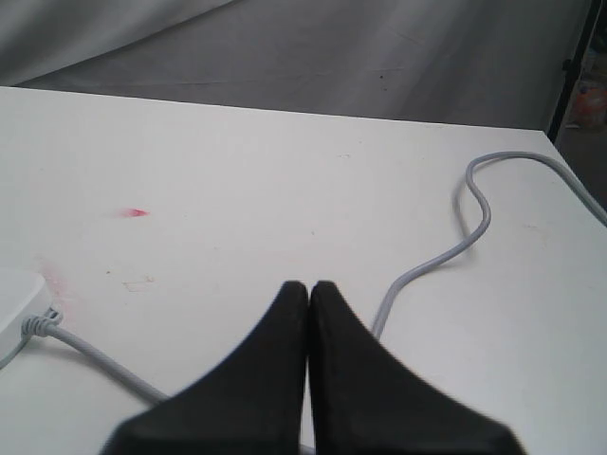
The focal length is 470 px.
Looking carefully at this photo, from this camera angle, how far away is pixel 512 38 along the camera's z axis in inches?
46.03

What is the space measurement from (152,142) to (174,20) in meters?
0.69

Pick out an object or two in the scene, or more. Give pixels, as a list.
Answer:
- grey cable (427, 265)

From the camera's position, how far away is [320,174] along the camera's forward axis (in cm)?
54.9

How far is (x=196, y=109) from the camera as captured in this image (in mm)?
708

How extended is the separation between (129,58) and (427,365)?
3.798ft

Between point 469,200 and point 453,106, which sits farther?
point 453,106

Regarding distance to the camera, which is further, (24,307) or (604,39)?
(604,39)

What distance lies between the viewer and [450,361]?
0.33 metres

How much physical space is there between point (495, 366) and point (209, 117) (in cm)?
51.0

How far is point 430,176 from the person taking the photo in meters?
0.56

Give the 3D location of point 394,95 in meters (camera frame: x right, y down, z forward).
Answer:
(0.246, -0.307, 1.260)

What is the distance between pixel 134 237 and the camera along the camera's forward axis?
0.43 m

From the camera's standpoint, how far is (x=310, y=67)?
4.023 feet

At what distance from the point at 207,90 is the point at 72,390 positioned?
1.07 metres

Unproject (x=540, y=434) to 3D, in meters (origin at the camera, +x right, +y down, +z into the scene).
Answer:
(0.144, 0.136, 0.285)

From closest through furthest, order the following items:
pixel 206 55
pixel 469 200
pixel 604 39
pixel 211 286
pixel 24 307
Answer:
pixel 24 307
pixel 211 286
pixel 469 200
pixel 206 55
pixel 604 39

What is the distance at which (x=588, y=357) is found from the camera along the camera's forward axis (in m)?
0.34
